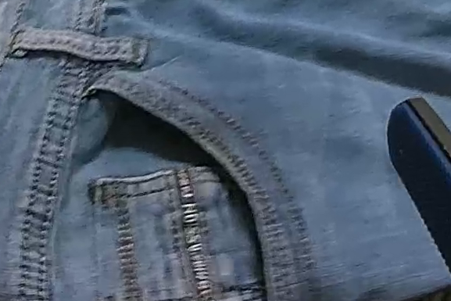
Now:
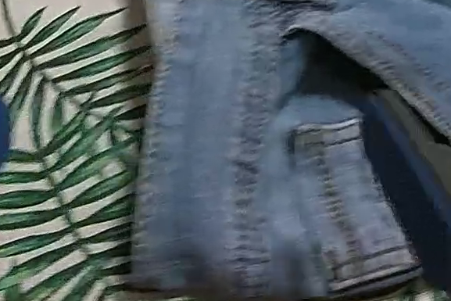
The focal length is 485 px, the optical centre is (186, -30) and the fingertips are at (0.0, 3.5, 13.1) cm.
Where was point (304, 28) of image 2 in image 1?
[103, 88]
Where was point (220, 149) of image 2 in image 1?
[12, 200]
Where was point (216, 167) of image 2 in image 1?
[6, 215]
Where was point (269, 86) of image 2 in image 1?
[64, 143]
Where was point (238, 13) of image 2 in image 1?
[48, 75]
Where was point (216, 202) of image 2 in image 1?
[3, 245]
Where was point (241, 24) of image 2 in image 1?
[49, 86]
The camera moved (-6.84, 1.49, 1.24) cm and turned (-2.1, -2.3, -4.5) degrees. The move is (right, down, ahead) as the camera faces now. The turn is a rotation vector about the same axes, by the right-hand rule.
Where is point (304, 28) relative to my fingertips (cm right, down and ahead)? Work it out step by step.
In image 1: (103, 88)
Lens distortion: small
With the camera's turn undone = (103, 88) rotated by (2.1, 2.3, 4.5) degrees = (115, 63)
Shift in x = 115 − 304 = -189 px
Pixels from centre = 115 − 186 = -71 px
Depth = (focal length × move right − pixels from centre × move ahead) / shift = (485 × (-6.84) − (-71) × 1.24) / (-189) = (-3317.4 − (-88.04)) / (-189) = -3229.36 / (-189) = 17.1 cm
Right of the camera ≈ 4.3 cm
Down from the camera ≈ 2.1 cm
Offset = (right, down, depth) − fingertips = (4.3, 2.1, 17.1) − (0.0, 3.5, 13.1) = (4.3, -1.4, 4.0) cm
Between the fingers? no
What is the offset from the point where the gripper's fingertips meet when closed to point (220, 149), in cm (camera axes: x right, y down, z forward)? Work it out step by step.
In image 1: (12, 200)
Lens distortion: too large to triangulate
Depth ≈ 14.0 cm
Right of the camera ≈ 1.0 cm
Down from the camera ≈ 5.5 cm
Offset = (right, down, depth) − fingertips = (1.0, 5.5, 14.0) − (0.0, 3.5, 13.1) = (1.0, 2.0, 0.9) cm
Between the fingers? no
